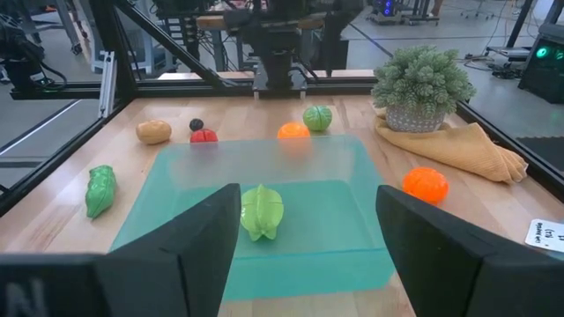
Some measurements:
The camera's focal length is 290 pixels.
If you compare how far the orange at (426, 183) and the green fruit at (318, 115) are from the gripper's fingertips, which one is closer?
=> the orange
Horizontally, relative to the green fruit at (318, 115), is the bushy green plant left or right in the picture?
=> right
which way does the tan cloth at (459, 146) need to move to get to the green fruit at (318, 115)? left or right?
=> left
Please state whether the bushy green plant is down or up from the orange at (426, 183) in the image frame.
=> up
